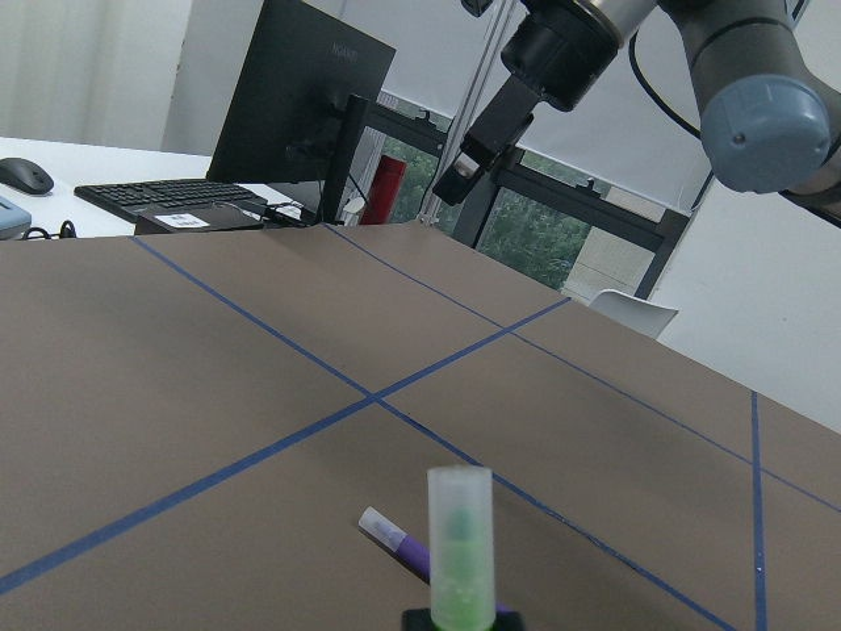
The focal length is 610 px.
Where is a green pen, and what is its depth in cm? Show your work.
Location: (460, 489)
Endpoints: (430, 549), (492, 547)
Size in the image = sqrt((492 - 430)^2 + (549 - 547)^2) = 62 px
Real size: about 1.5 cm
Distance = focal length * real size / size in the image = 610 * 1.5 / 62 = 14.8 cm
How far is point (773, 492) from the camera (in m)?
0.785
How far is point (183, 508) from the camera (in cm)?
40.5
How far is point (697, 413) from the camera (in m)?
0.954
